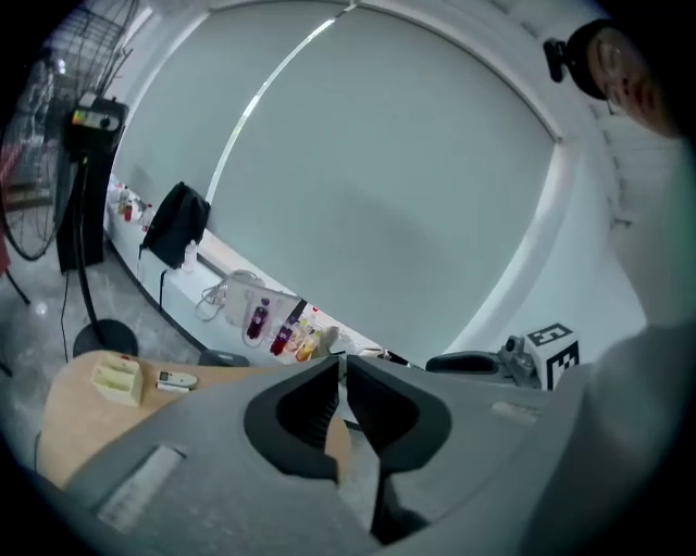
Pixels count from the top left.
(1) What distance is the point at column 397, row 277 from the camera at (metres)?
Solution: 0.842
(2) Depth to the point at column 271, row 192, please. Answer in metres.
Solution: 0.790
(3) Do you think the point at column 359, row 202 or the point at column 200, row 254 is closer to the camera?
Solution: point at column 359, row 202
(4) Give me the range from the camera to the point at column 397, row 134. Answer in metres.
Solution: 0.651
